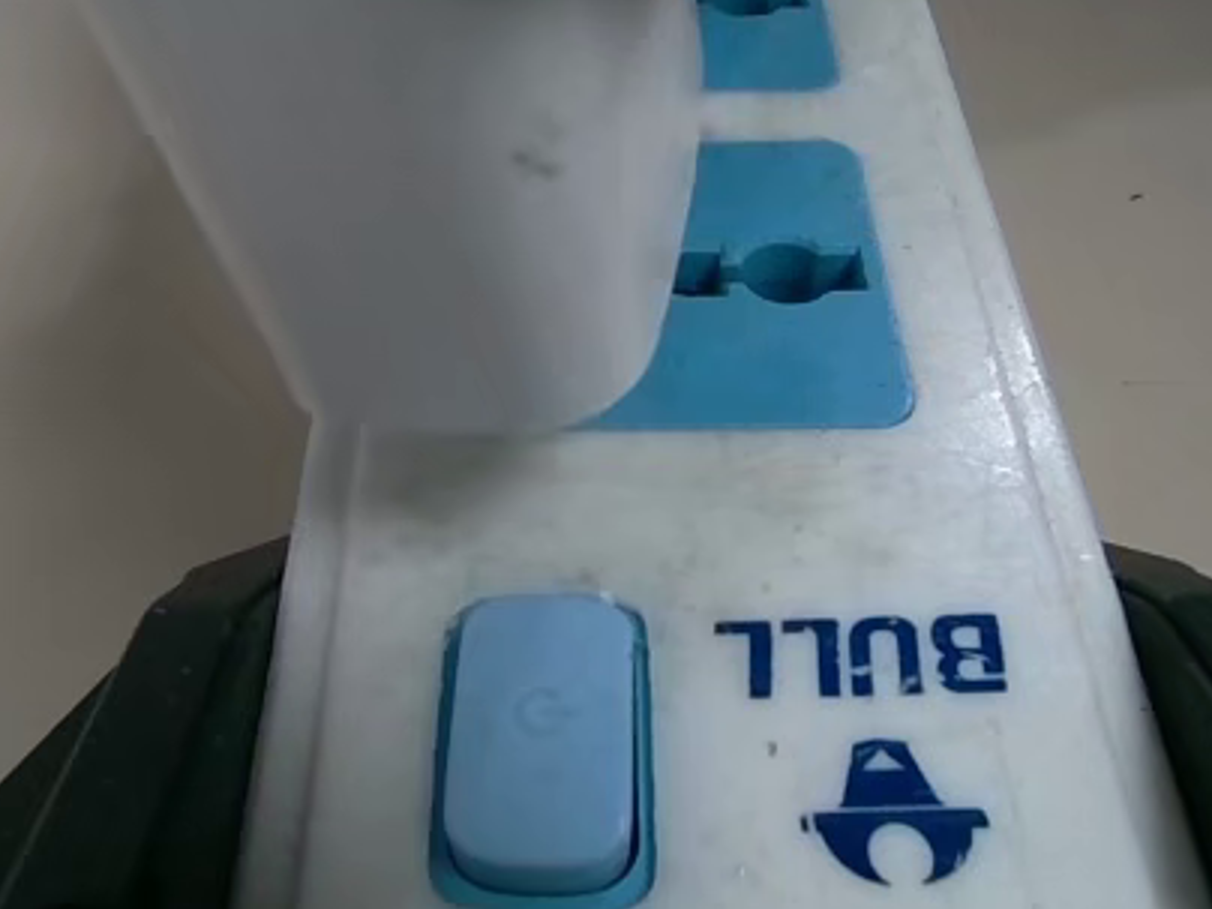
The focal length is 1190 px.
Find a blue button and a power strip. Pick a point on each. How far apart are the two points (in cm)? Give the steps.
Blue button: pixel (541, 745), depth ≈ 6.9 cm
Power strip: pixel (850, 652), depth ≈ 7.4 cm
Difference across the image ≈ 2.0 cm
Depth difference = 7.4 - 6.9 = 0.5 cm
Straight-line distance = √(difference across the image² + depth difference²) = √(2.0² + 0.5²) = 2.1 cm
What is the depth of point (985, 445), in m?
0.084
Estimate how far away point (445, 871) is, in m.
0.067
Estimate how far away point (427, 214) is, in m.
0.059
